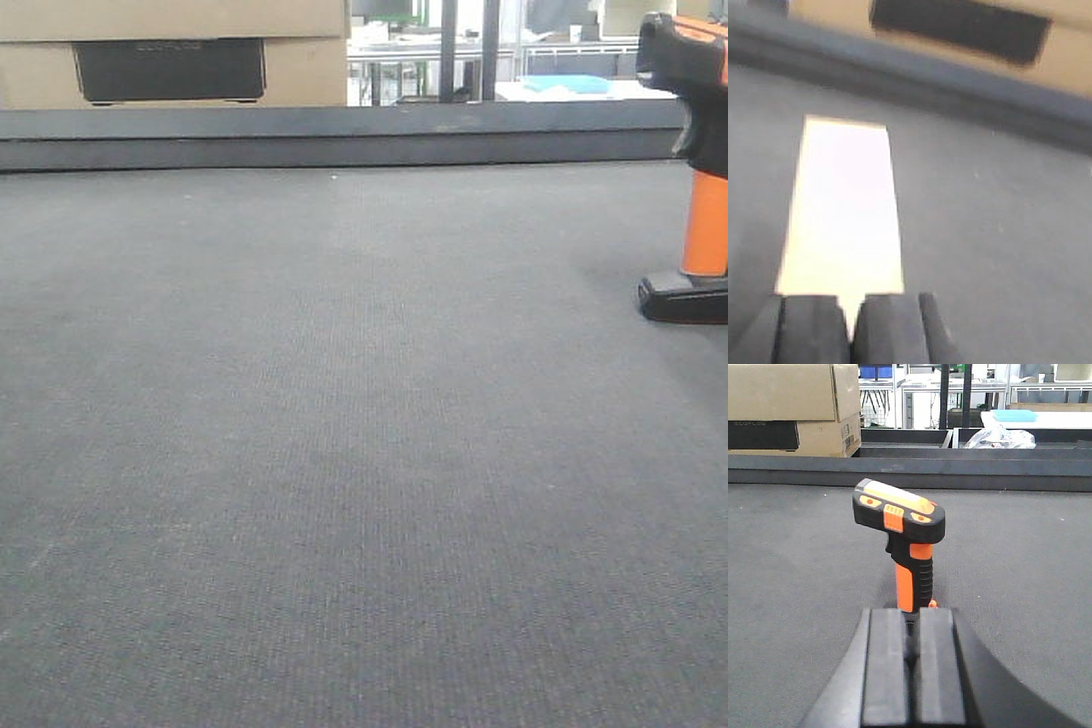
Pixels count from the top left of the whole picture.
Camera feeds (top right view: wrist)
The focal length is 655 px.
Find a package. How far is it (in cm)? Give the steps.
Position in the image: (840, 199)
Endpoints: (788, 218), (900, 237)
Size in the image = sqrt((900 - 788)**2 + (237 - 218)**2) = 114 px
Real size ~ 5.5 cm
Depth = focal length * real size / size in the image = 655 * 5.5 / 114 = 31.6 cm
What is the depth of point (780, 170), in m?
0.665
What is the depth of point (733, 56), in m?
0.922
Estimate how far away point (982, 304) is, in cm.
53.5
